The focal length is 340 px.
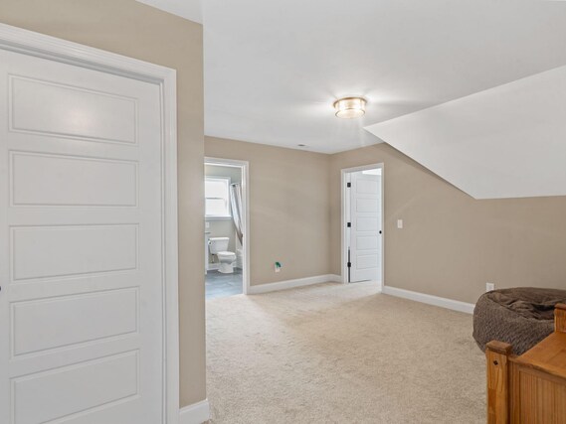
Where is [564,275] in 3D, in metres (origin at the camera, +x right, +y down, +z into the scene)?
(2.74, 0.62, 3.33)

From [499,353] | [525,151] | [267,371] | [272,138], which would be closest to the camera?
[499,353]

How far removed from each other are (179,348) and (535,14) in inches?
105

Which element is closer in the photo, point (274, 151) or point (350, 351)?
point (350, 351)

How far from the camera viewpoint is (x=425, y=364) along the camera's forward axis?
269 cm

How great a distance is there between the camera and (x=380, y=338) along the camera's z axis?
129 inches

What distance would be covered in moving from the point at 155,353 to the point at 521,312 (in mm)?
2733

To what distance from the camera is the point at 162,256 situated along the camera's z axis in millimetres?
1873

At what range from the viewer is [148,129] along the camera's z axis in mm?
1839

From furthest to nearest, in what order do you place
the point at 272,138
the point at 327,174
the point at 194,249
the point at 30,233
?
the point at 327,174 → the point at 272,138 → the point at 194,249 → the point at 30,233

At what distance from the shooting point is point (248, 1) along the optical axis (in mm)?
1755

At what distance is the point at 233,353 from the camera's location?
292 centimetres

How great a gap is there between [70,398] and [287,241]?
3.97 meters

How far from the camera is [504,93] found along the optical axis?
108 inches

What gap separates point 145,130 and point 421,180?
3.78 m

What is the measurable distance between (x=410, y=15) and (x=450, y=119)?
170cm

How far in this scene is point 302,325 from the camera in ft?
11.9

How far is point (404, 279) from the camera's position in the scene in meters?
4.80

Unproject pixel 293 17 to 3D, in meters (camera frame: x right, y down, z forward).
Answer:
(0.06, -1.09, 1.89)

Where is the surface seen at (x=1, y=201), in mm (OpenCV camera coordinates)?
(-1243, -48, 1474)

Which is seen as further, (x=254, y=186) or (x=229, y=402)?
(x=254, y=186)

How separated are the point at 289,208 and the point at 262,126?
166 centimetres

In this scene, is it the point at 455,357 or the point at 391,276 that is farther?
the point at 391,276
